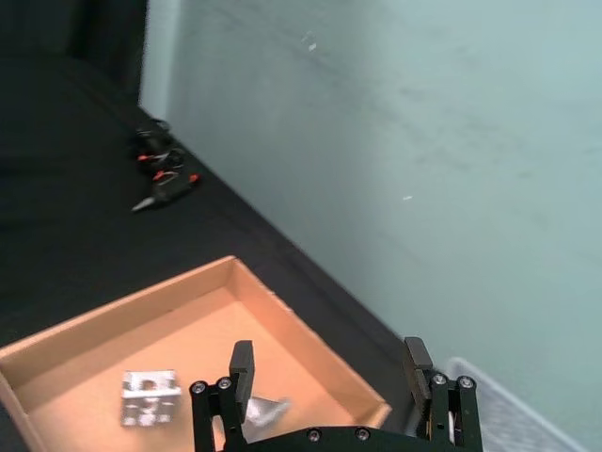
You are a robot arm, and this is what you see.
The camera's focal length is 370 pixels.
**Question:** How far does the camera sit from the surface at [422, 184]? Reply in plain English.
**Answer:** The surface at [422, 184] is at a depth of 645mm.

**Question:** How far does the camera sit from the surface at [579, 415]? Reply in plain English.
**Answer:** The surface at [579, 415] is at a depth of 577mm.

**Question:** How far does the camera sit from the surface at [515, 229]? Reply in plain English.
**Answer:** The surface at [515, 229] is at a depth of 570mm.

**Question:** How far does the camera sit from the surface at [104, 321]? Reply in plain English.
**Answer:** The surface at [104, 321] is at a depth of 278mm.

**Question:** How far does the camera sit from the surface at [70, 233]? Reply in plain English.
**Answer:** The surface at [70, 233] is at a depth of 367mm.

**Question:** How far does the camera sit from the surface at [249, 428]? Reply in plain English.
**Answer:** The surface at [249, 428] is at a depth of 273mm.

